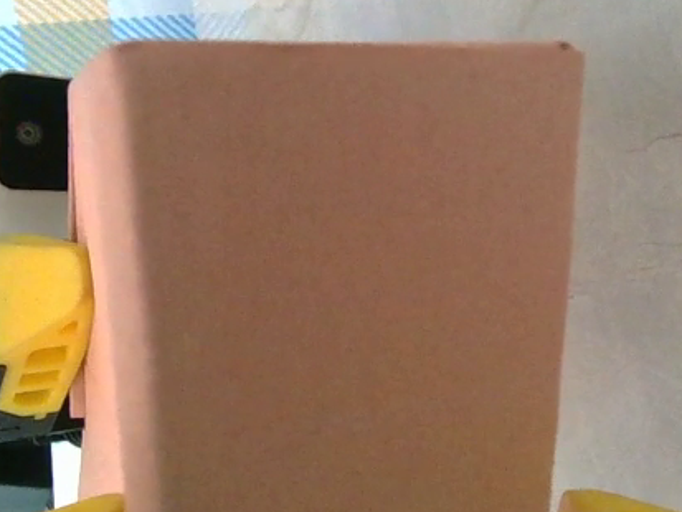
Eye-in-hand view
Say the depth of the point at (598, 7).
It's about 17.6 centimeters away.

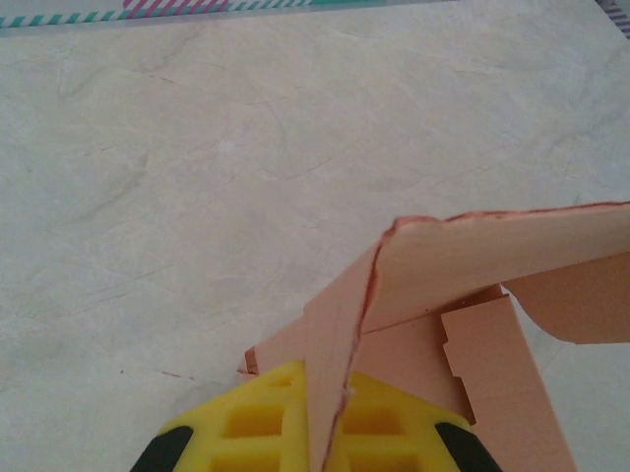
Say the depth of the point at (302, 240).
It's about 25.6 centimeters away.

